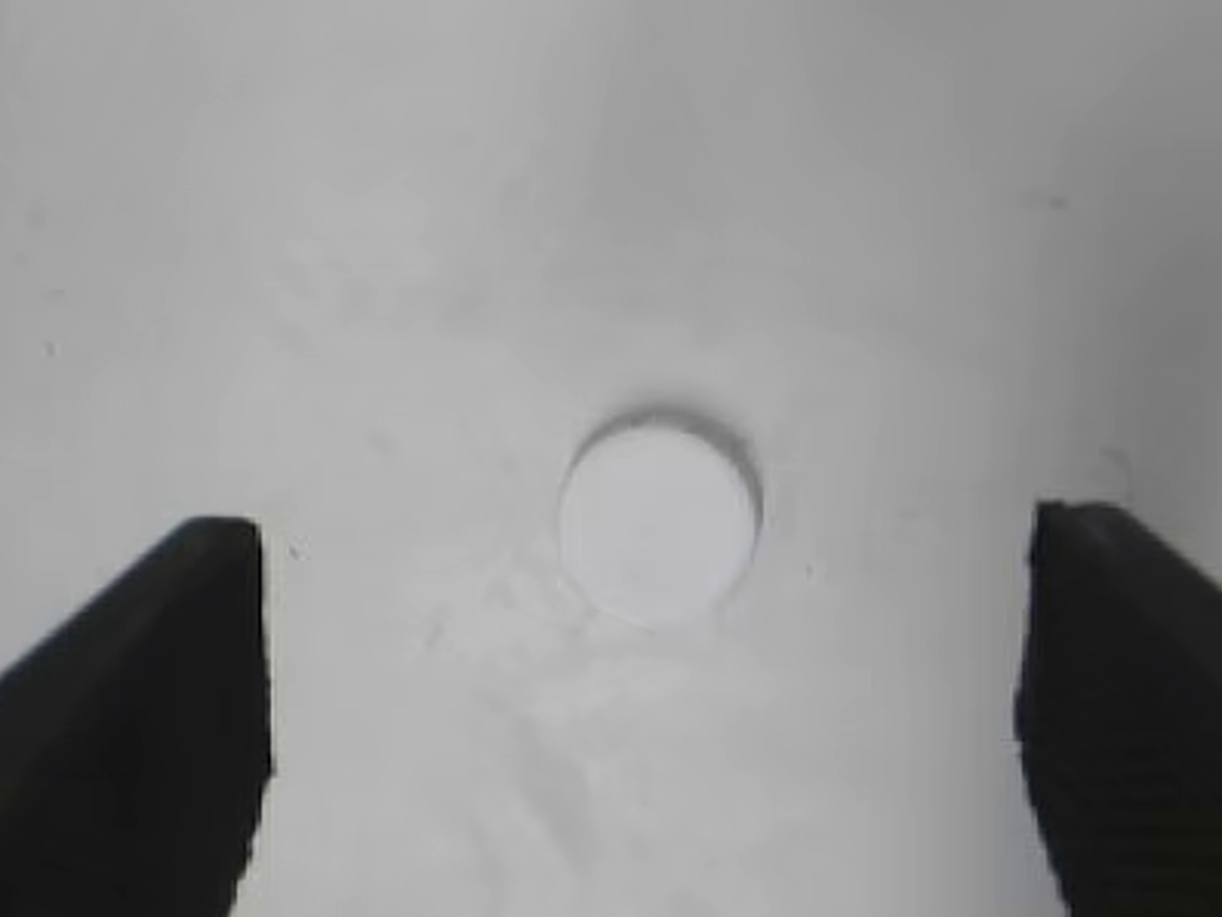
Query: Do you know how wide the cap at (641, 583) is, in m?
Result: 0.040
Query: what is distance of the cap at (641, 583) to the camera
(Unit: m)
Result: 0.296
